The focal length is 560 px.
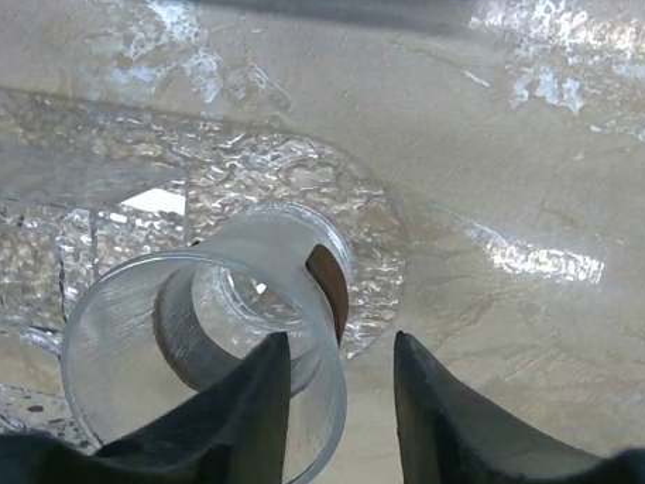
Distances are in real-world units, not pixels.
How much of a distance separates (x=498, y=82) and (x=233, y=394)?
182 mm

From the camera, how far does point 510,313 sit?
0.25m

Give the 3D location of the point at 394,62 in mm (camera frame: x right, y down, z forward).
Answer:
(30, -73, 232)

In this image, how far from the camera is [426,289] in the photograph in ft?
0.84

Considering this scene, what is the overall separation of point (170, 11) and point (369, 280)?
0.14 m

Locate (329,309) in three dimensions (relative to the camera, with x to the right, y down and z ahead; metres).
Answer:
(0.003, 0.023, 0.183)

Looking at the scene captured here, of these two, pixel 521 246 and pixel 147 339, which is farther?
pixel 521 246

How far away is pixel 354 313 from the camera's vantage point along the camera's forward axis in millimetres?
263

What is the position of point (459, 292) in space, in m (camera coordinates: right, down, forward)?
(0.063, 0.024, 0.253)

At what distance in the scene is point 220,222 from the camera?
0.856 feet

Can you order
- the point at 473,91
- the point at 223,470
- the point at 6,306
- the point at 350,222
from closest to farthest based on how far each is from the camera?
the point at 223,470 → the point at 473,91 → the point at 350,222 → the point at 6,306

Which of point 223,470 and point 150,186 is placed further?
point 150,186

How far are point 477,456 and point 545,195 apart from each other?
0.633 ft

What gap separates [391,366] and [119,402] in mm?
135

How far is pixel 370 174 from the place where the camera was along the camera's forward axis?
0.24 m

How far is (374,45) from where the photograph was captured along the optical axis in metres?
0.23

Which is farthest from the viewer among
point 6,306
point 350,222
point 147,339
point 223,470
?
point 6,306

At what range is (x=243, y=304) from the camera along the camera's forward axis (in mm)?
253

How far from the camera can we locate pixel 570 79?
0.22m

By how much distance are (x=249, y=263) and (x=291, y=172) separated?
0.09m

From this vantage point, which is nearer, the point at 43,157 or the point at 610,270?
the point at 610,270

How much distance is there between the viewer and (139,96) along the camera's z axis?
0.25 meters

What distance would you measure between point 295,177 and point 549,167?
109 mm
